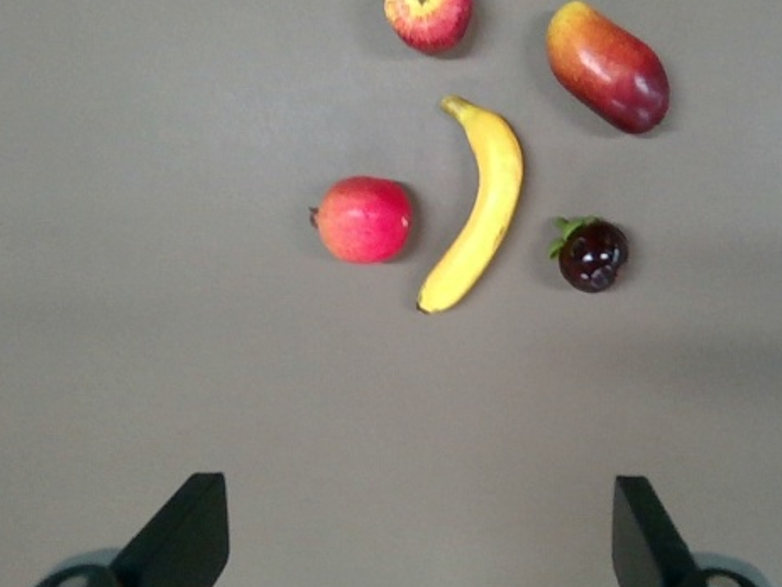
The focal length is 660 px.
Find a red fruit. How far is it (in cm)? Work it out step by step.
Position in the image: (363, 215)
Edges: (312, 219), (410, 219)
Apparent size = 410 - 312 = 98 px
True size ≈ 8.3 cm
Depth = focal length * true size / apparent size = 660 * 8.3 / 98 = 55.9 cm
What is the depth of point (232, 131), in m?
0.61
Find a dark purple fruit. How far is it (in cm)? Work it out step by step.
Position in the image: (588, 249)
Edges: (550, 254), (627, 254)
Apparent size = 627 - 550 = 77 px
True size ≈ 6.5 cm
Depth = focal length * true size / apparent size = 660 * 6.5 / 77 = 55.7 cm
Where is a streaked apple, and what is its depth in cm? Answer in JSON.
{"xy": [427, 4], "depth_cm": 51.4}
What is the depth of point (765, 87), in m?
0.55
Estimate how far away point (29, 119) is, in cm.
63.7
